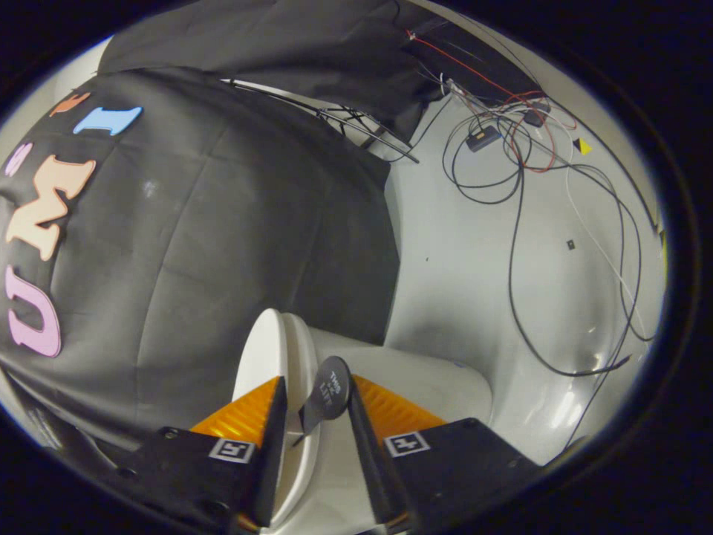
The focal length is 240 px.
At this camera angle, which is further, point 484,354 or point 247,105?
point 247,105

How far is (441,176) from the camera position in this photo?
0.575 meters

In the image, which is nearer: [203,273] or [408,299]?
[203,273]

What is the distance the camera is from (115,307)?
348mm

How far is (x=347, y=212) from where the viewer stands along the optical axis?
0.635m

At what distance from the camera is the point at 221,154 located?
0.479 metres

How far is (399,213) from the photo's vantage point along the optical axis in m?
0.708

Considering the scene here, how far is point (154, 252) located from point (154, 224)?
3.09 inches

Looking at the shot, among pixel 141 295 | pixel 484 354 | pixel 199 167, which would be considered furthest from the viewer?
pixel 199 167

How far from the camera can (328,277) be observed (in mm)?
587

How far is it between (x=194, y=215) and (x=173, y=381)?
1.609 ft

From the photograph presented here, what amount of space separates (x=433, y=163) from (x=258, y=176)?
494mm

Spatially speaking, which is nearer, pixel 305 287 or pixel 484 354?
pixel 484 354

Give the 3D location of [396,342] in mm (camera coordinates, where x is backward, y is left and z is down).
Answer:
(-531, -98, 200)

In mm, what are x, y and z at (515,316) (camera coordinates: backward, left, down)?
(-286, -239, 79)

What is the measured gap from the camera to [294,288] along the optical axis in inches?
21.63

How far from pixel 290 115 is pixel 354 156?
275mm

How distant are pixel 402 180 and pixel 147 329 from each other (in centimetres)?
91.0

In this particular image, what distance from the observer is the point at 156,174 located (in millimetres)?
406

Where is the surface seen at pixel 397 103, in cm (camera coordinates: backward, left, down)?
(-71.2, -19.9, -73.3)

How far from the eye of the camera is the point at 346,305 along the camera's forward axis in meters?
0.601

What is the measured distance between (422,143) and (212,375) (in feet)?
3.418

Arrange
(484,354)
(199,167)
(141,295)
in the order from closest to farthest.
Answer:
1. (484,354)
2. (141,295)
3. (199,167)
